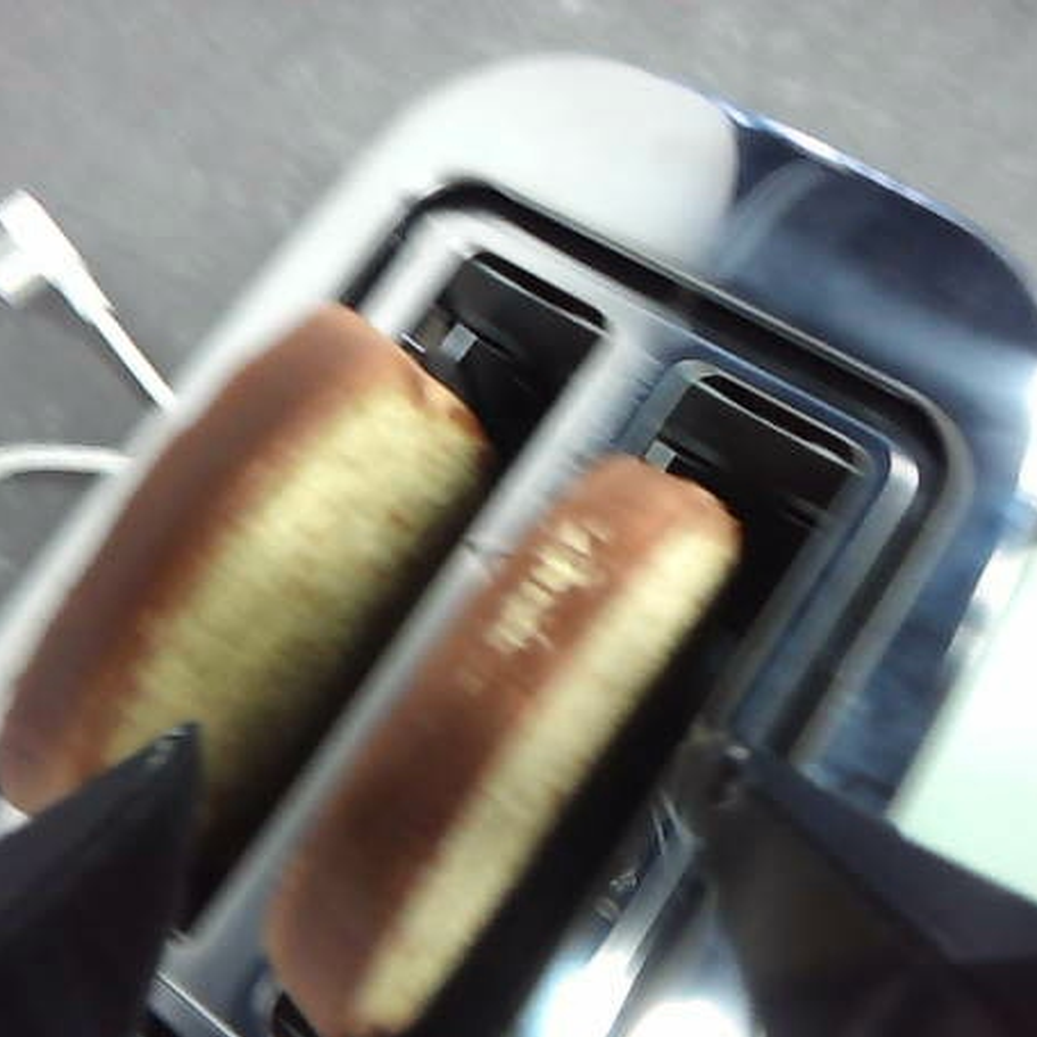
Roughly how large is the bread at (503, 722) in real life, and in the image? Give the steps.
Physical size ≈ 9.5 cm
Edge pixels: (303, 1012), (672, 479)
Apparent size = √((672 − 303)² + (1012 − 479)²) = 648 px
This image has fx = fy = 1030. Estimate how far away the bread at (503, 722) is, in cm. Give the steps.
Depth = focal length × physical size ÷ apparent size = 1030 × 9.5 ÷ 648 = 15.1 cm
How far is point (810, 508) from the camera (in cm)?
19.2
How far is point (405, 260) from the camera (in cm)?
21.8
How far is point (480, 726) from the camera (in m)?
0.14
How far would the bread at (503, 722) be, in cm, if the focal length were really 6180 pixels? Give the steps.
Depth = focal length × physical size ÷ apparent size = 6180 × 9.5 ÷ 648 = 90.6 cm
